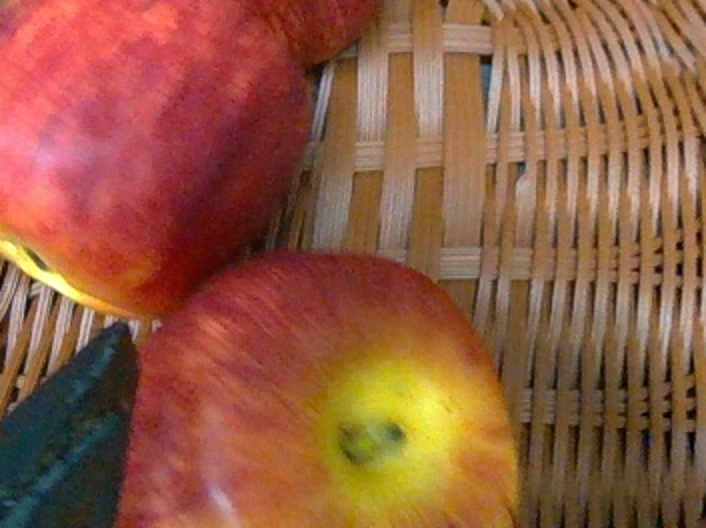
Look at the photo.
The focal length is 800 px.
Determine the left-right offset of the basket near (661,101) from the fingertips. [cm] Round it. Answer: 7 cm right
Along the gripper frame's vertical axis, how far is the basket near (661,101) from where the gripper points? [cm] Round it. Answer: 2 cm down
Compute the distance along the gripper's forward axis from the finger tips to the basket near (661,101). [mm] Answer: 113 mm
